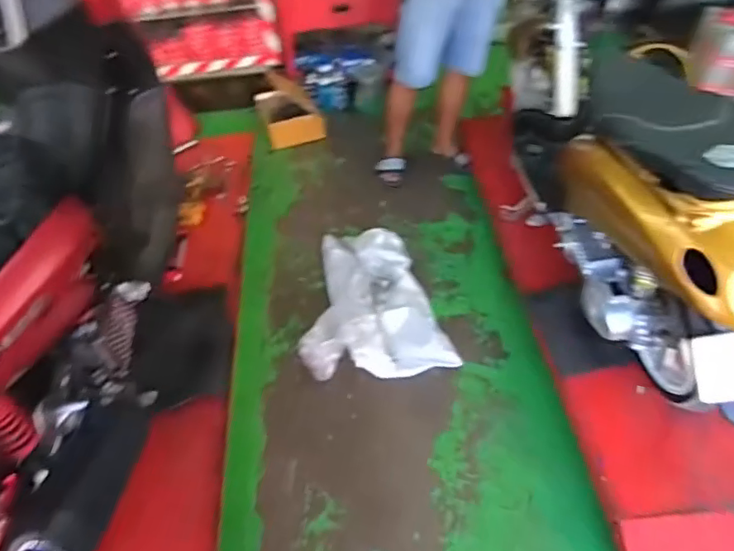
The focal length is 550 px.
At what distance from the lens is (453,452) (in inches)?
62.03

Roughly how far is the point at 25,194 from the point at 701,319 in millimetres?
1391

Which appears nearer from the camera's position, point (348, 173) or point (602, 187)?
point (602, 187)

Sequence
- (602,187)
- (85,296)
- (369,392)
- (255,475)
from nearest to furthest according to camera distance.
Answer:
(85,296)
(602,187)
(255,475)
(369,392)

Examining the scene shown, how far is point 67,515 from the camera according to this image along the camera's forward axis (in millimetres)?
874

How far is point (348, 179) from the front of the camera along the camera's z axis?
8.216 feet

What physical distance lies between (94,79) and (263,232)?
78.6cm

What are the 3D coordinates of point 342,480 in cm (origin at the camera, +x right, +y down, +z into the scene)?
(-7.3, 60.6, 161.9)

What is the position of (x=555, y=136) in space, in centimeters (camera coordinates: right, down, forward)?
(68.5, -50.5, 200.7)

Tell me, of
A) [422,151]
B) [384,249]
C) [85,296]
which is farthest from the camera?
[422,151]

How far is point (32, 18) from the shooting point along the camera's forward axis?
4.284 ft

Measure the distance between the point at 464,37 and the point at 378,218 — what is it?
790 millimetres

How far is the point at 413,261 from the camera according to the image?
2084mm

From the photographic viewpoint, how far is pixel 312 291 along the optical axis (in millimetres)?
2020

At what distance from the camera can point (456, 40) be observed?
2.16m

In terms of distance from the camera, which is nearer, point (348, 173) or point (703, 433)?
point (703, 433)

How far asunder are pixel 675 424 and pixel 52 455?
144.4 centimetres

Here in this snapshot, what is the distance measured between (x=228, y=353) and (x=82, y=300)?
30.42 inches

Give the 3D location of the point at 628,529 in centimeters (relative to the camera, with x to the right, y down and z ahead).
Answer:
(62.5, 60.8, 131.9)

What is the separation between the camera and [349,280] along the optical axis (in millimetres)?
2016

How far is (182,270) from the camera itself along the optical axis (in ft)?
6.35

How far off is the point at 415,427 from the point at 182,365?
0.76m

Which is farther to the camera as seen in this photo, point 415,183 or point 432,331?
point 415,183
